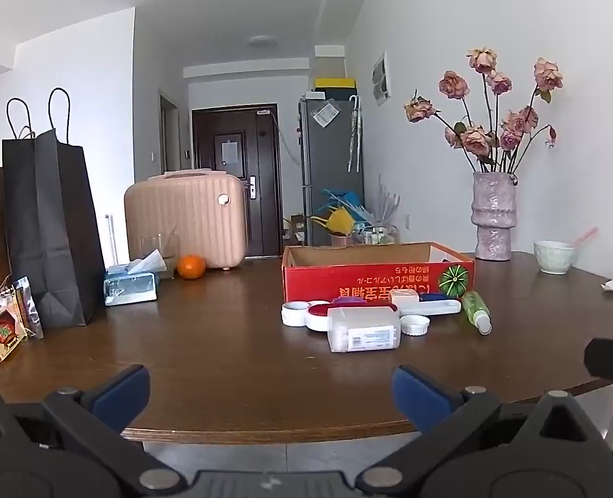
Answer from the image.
depth of the spot at (x=358, y=114) (cm): 335.7
measured depth of the spot at (x=304, y=309) (cm): 52.9
farther one between the spot at (x=392, y=195) and the spot at (x=346, y=273): spot at (x=392, y=195)
relative depth the spot at (x=508, y=101) wrt the spot at (x=547, y=275) (cm): 34.0
the spot at (x=70, y=60) depth from viewpoint (cm): 260.7
dist the spot at (x=358, y=114) to the spot at (x=547, y=275) (cm): 289.7
